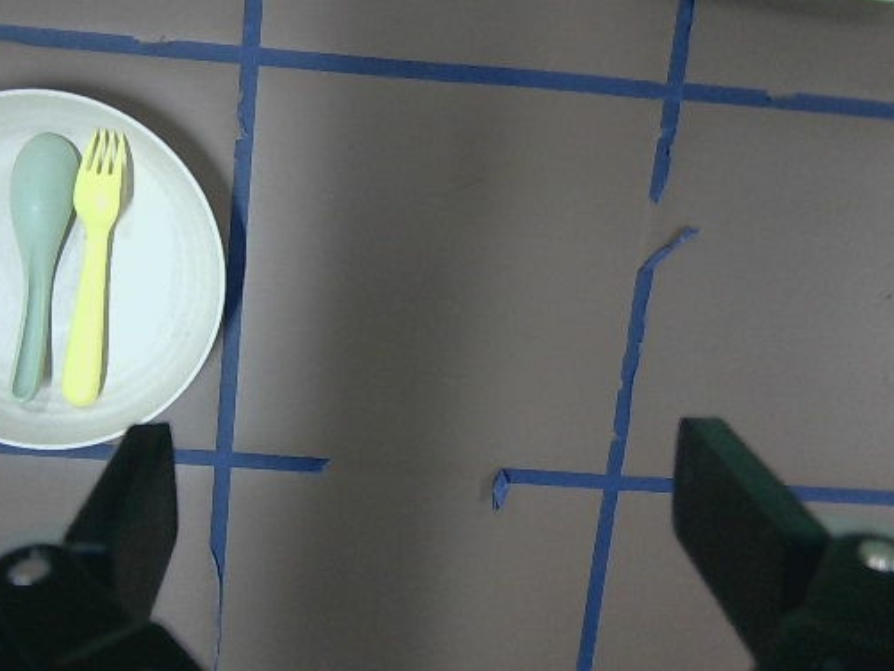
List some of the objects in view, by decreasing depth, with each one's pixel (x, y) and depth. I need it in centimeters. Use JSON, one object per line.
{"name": "green spoon", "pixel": [45, 170], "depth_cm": 46.0}
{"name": "yellow fork", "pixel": [97, 191], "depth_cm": 45.1}

